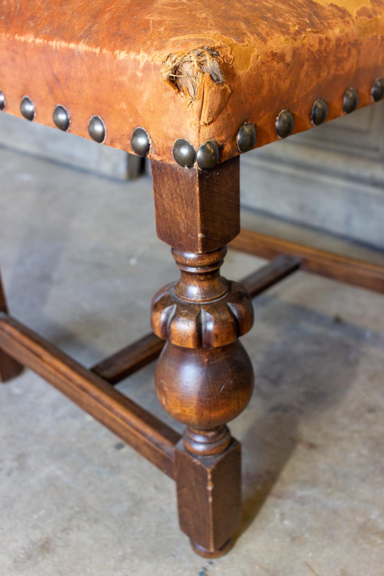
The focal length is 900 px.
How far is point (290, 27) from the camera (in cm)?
80.6
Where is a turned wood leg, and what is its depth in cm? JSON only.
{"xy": [203, 349], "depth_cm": 86.3}
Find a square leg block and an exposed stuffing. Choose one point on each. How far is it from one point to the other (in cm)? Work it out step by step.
Square leg block: at (209, 494), depth ≈ 91.3 cm
Exposed stuffing: at (192, 70), depth ≈ 71.6 cm
Offset in the image plane ≈ 38.2 cm
Depth offset = 91.3 - 71.6 = 19.7 cm
Straight-line distance = √(offset in the image plane² + depth offset²) = √(38.2² + 19.7²) = 43.0 cm
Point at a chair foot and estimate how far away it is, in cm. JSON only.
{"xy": [214, 552], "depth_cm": 96.8}
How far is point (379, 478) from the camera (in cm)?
106.7
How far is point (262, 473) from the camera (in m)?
1.082
